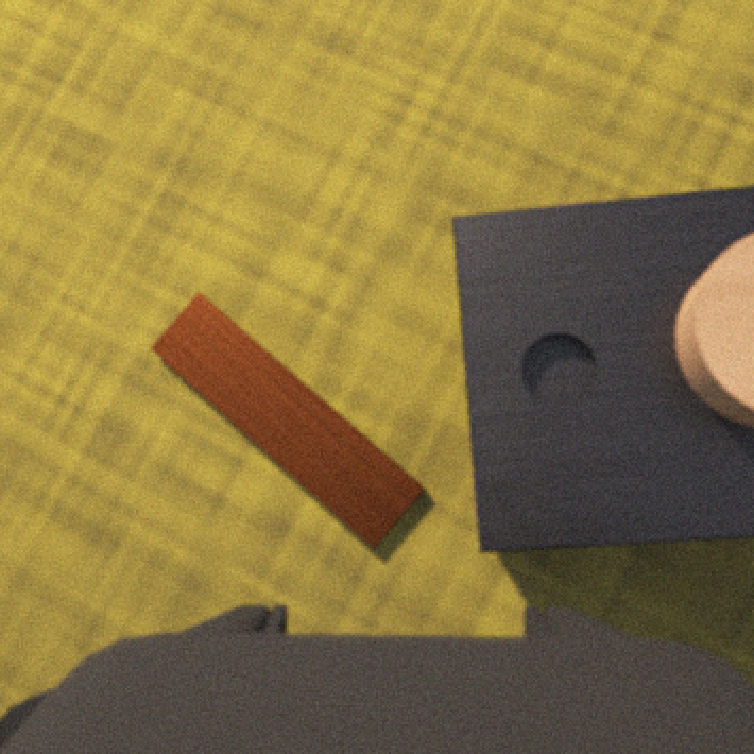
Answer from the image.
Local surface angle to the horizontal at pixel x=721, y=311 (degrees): 0°
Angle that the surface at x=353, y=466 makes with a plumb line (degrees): 90°
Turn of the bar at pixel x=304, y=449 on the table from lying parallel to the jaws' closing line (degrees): 40°
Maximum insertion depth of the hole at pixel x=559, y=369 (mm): 4mm
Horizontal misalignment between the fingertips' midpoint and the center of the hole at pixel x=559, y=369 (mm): 46mm
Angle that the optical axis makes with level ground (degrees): 79°
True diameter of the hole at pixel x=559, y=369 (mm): 12mm
